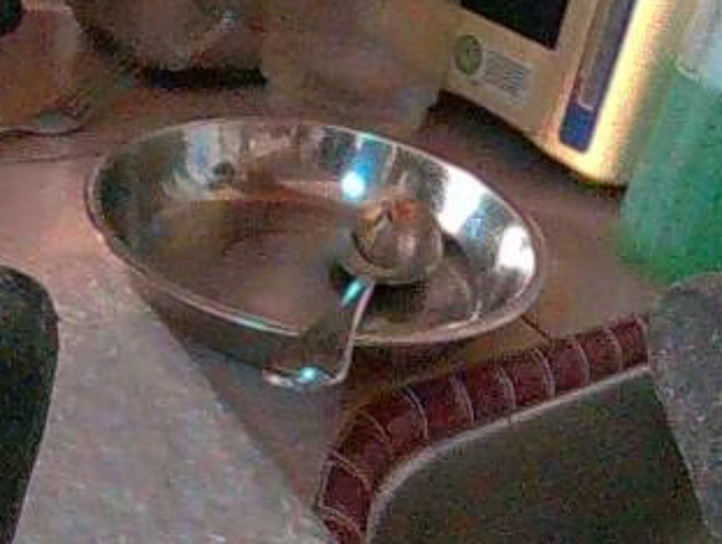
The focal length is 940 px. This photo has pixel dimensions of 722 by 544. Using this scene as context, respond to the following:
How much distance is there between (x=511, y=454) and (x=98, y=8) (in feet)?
1.071

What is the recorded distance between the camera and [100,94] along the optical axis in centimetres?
45.2

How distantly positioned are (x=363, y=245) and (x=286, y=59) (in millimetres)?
173

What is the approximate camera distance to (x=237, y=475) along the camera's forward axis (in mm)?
227

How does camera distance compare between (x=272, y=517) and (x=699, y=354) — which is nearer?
(x=699, y=354)

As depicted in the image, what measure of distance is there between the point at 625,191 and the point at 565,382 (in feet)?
0.439

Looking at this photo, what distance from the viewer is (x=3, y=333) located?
82 mm

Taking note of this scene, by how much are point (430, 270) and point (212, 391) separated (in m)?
0.118

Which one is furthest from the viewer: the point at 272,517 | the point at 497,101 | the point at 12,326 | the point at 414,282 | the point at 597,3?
the point at 497,101

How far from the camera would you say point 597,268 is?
394 millimetres

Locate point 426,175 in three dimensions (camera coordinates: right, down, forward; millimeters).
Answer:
(26, -39, 381)

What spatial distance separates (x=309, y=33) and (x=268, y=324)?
0.259 metres

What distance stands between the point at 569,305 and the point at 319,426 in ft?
0.437

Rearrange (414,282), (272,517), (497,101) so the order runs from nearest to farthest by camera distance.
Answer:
(272,517), (414,282), (497,101)

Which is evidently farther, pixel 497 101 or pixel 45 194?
pixel 497 101

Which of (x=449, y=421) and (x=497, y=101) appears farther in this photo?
(x=497, y=101)

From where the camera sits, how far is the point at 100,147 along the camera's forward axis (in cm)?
40.5

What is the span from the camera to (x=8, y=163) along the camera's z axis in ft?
1.238

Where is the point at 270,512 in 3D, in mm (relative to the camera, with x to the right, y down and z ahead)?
(-22, 56, 218)

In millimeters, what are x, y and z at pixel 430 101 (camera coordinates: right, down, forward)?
(34, -87, 475)

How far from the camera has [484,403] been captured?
0.314 metres

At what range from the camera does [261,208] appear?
37.5cm

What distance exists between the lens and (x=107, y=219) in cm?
31.5
